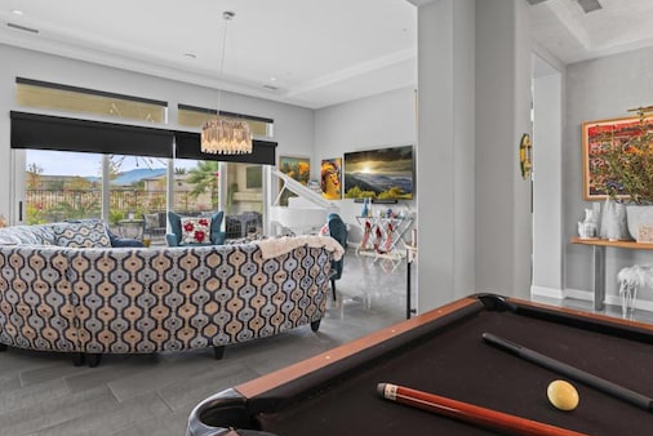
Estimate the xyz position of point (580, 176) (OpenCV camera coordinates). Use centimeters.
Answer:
(306, -51, 438)

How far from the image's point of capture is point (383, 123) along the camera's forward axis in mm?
7398

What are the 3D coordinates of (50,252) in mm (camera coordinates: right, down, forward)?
(-1884, 227, 2554)

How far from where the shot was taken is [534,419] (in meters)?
0.82

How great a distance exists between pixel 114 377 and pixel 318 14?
161 inches

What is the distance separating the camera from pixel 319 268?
3226 mm

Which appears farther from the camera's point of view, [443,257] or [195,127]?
[195,127]

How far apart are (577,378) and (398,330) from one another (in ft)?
1.62

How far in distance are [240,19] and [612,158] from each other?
451 cm

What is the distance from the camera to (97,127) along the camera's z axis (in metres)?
5.78

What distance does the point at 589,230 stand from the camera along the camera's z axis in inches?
159

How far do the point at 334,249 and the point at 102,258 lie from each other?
5.77 feet

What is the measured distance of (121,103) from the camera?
19.9 ft

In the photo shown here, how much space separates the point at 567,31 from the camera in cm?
350

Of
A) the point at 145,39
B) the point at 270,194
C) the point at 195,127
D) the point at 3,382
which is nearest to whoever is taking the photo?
the point at 3,382

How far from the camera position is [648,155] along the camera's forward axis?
3.64m

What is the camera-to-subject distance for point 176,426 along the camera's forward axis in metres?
2.01

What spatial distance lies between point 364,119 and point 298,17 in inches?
142

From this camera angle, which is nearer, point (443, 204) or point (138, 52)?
point (443, 204)

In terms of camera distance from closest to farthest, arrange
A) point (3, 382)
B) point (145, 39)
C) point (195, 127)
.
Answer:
point (3, 382) < point (145, 39) < point (195, 127)

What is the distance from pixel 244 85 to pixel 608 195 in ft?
19.6

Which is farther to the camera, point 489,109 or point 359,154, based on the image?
point 359,154

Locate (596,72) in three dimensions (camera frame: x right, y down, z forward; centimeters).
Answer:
(318, -171, 420)
